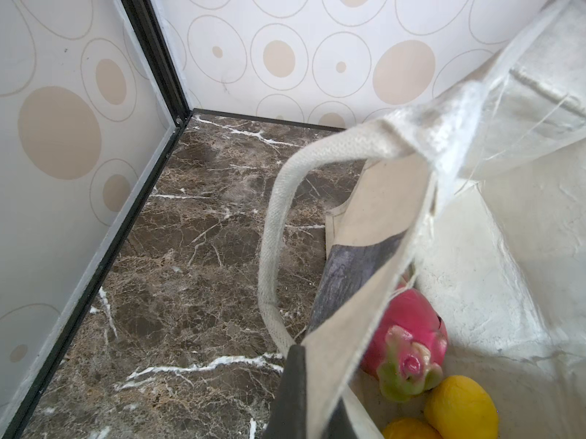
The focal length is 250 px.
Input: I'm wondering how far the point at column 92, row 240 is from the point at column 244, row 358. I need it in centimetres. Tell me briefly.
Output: About 29.1 cm.
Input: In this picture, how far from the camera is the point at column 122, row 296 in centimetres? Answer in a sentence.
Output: Its depth is about 32.4 cm.
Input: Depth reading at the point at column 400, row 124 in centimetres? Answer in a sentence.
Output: It's 7.6 cm away.
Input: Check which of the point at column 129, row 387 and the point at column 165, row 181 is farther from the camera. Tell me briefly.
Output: Probably the point at column 165, row 181.
